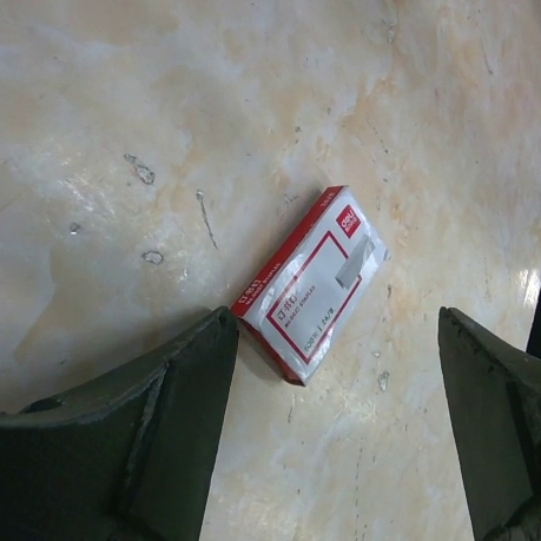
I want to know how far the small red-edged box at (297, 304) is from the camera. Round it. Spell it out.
sixteen centimetres
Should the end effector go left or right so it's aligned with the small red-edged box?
left
